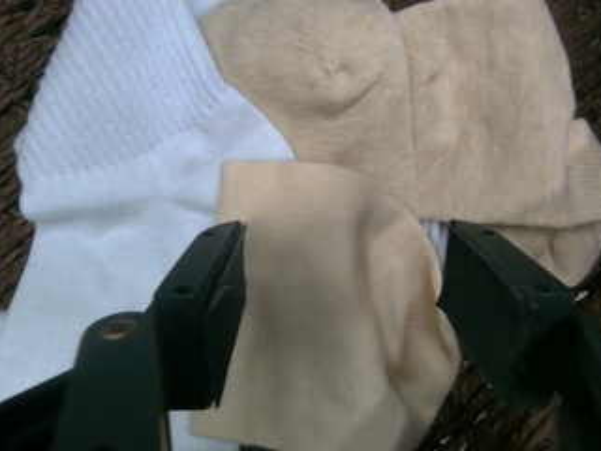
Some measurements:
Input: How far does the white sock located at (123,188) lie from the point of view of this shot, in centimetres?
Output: 13.1
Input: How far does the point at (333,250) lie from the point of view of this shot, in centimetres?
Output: 11.1
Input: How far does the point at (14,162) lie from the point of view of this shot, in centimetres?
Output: 14.0
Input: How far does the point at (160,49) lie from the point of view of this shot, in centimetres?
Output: 12.5
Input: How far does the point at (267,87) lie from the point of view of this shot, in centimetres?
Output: 12.8
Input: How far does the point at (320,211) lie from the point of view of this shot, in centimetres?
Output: 11.2
